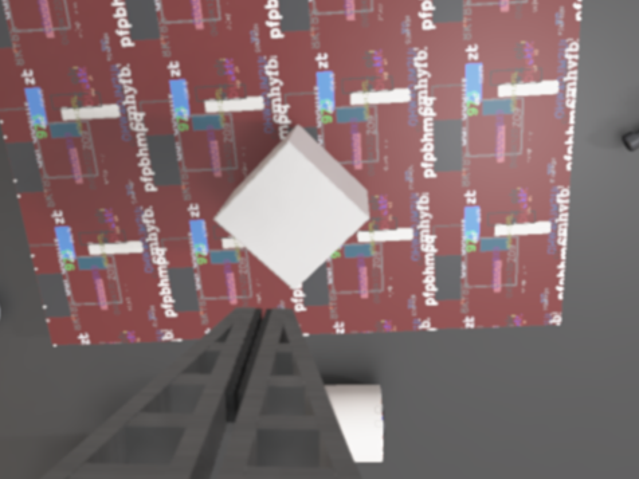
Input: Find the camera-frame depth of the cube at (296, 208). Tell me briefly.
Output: Estimated at 203 mm.
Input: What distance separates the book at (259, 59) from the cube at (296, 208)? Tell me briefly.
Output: It comes to 64 mm.
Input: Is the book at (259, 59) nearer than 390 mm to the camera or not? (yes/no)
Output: Yes
